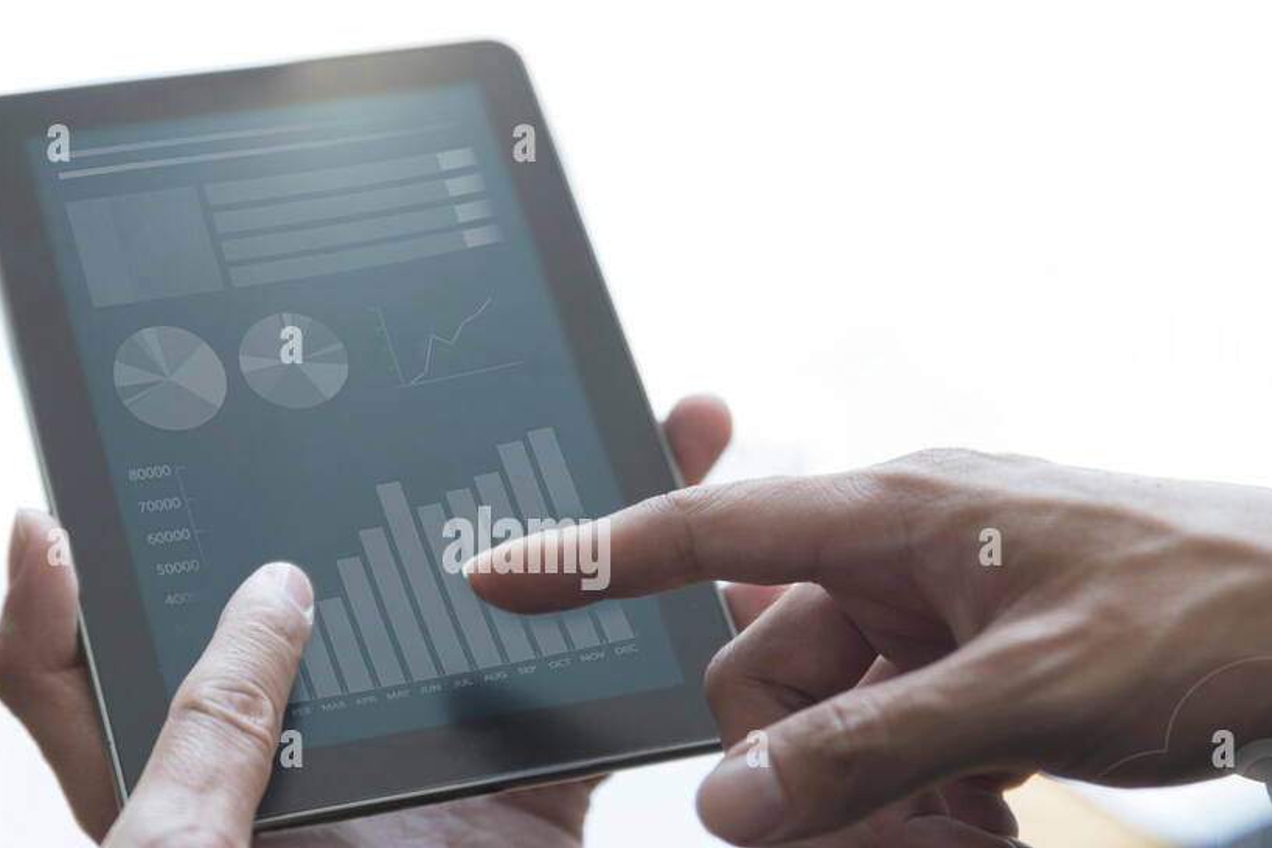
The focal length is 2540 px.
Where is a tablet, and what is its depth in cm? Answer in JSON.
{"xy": [339, 413], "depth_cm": 59.4}
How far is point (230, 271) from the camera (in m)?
0.603
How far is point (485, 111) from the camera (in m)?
0.634
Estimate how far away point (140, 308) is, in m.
0.596
